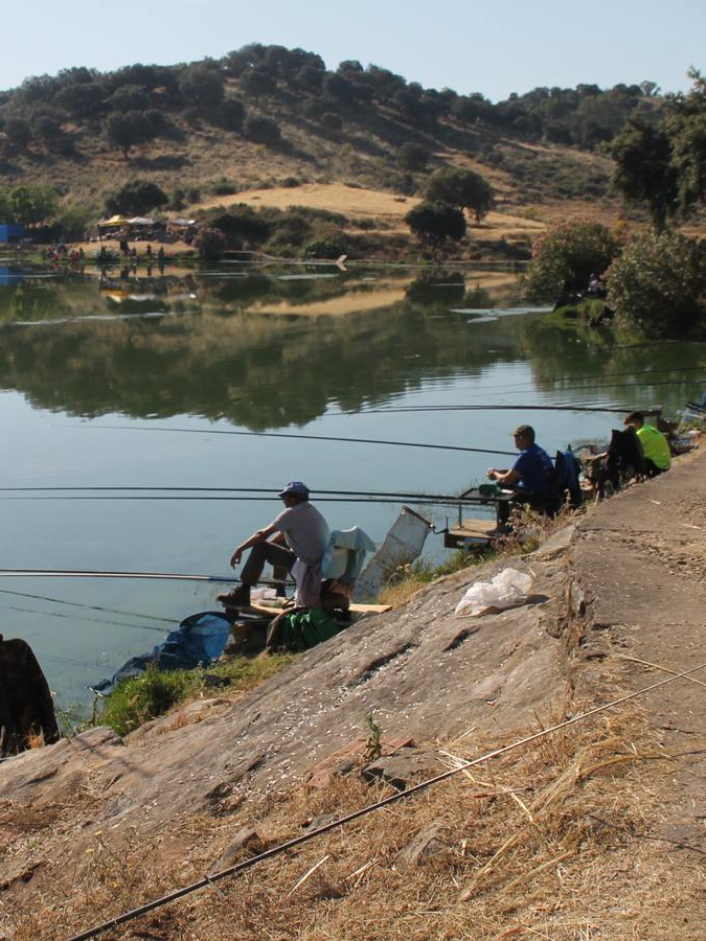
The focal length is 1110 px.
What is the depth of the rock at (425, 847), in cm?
396.7
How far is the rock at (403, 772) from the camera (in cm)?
463.3
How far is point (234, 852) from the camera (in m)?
4.324
